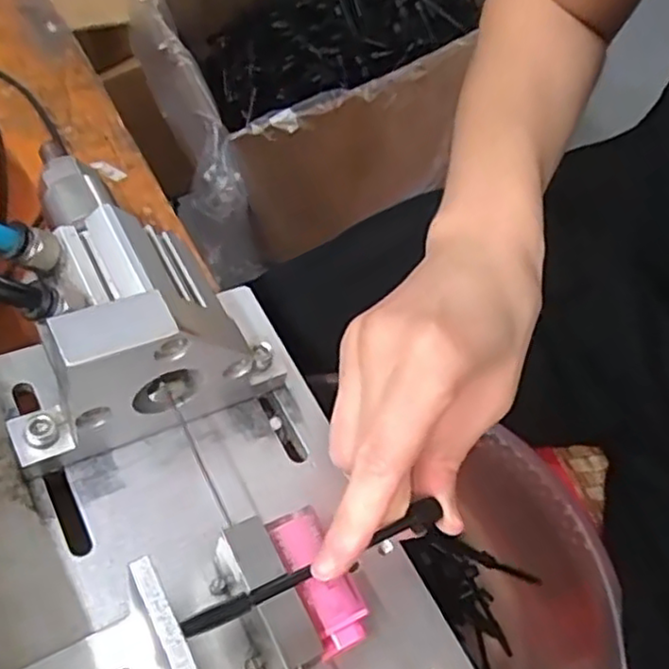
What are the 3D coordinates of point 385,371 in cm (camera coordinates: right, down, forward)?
(1.7, 1.2, 23.3)

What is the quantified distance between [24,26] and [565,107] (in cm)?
32.9

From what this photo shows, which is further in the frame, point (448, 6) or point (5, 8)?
point (448, 6)

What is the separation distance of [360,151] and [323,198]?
0.08 m

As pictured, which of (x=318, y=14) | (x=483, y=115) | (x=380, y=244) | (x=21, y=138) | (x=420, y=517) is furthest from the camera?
(x=318, y=14)

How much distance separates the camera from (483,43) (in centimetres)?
36.3

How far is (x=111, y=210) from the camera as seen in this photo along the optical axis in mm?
261

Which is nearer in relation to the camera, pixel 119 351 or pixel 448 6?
pixel 119 351

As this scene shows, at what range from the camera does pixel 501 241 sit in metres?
0.28

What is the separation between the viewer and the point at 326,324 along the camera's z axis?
0.53m

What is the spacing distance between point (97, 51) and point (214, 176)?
34.7 cm

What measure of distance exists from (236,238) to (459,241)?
1.921ft

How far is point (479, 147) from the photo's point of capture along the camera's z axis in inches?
12.59

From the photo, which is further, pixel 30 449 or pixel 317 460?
pixel 317 460

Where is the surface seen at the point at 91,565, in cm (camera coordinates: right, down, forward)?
(-8.6, 8.1, 24.6)

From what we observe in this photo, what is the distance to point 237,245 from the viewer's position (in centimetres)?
86.0

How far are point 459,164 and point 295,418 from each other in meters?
0.14

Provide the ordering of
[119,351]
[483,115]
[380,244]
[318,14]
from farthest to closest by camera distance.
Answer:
[318,14] → [380,244] → [483,115] → [119,351]

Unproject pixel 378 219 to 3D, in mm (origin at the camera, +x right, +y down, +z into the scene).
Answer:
(34, -89, 540)

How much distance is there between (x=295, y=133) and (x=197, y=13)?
0.985 ft

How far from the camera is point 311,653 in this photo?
22.5 cm

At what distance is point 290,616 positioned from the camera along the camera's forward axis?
22.7cm

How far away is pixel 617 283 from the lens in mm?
422
